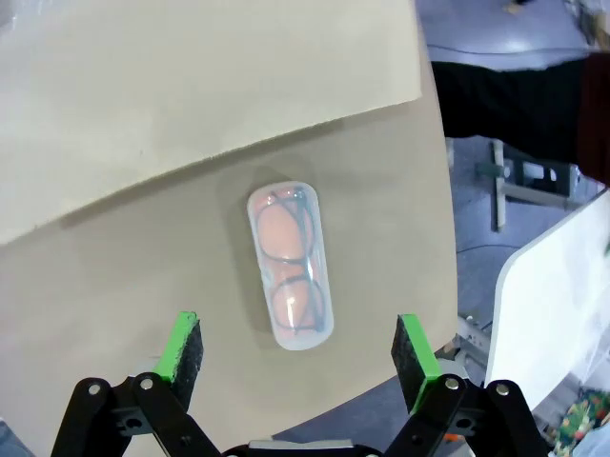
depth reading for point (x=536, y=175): 1.52 m
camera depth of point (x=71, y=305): 0.25 m
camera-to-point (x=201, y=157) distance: 0.21 m
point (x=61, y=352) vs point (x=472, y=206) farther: point (x=472, y=206)
